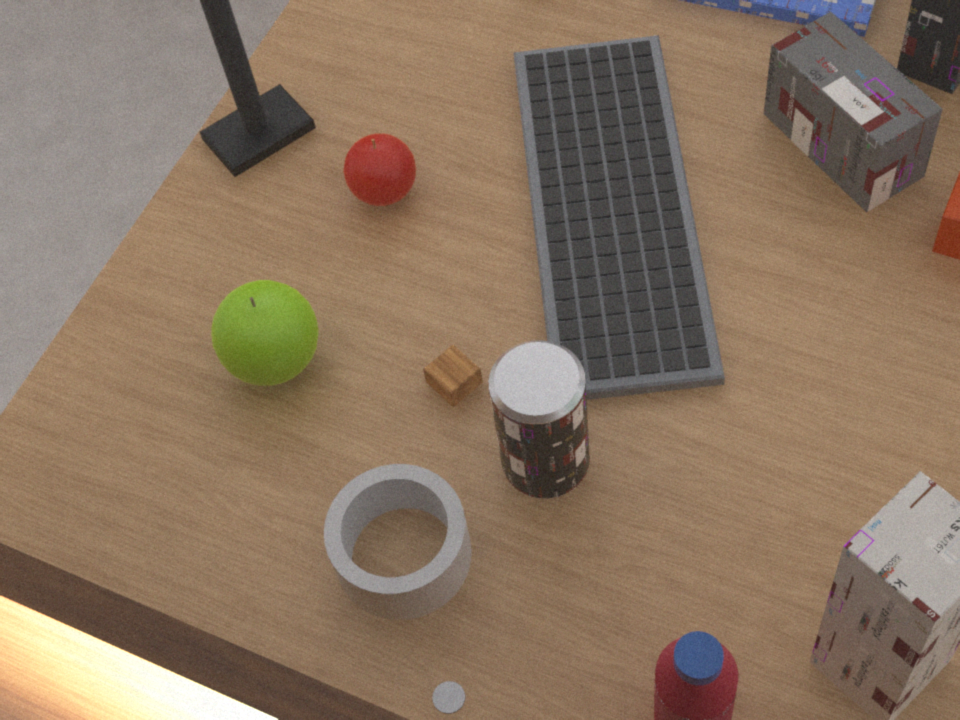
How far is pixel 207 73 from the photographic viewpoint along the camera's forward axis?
7.939 ft

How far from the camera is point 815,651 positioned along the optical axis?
0.964m

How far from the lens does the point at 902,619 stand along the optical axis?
82.6cm

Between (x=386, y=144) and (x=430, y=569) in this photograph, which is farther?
(x=386, y=144)

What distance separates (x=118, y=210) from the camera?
89.81 inches

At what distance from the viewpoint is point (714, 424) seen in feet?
3.572

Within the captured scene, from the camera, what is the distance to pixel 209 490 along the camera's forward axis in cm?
109.8

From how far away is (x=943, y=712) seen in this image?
3.150ft

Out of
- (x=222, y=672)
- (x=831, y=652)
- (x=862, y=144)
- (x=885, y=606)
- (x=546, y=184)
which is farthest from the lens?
(x=546, y=184)

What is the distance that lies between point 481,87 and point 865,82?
1.106 ft

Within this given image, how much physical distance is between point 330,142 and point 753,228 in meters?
0.375

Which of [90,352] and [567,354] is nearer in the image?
[567,354]

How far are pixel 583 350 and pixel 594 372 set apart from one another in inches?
0.93

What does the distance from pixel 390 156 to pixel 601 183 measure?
0.175 meters

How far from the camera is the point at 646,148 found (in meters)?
1.213

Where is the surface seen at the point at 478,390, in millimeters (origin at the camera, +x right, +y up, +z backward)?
(-1, -24, -1123)

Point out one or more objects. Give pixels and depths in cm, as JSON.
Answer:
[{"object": "box", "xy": [894, 602], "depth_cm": 82.0}, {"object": "bottle", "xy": [695, 679], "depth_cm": 87.3}]

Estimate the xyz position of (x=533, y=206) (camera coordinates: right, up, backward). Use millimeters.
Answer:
(44, 127, -1196)
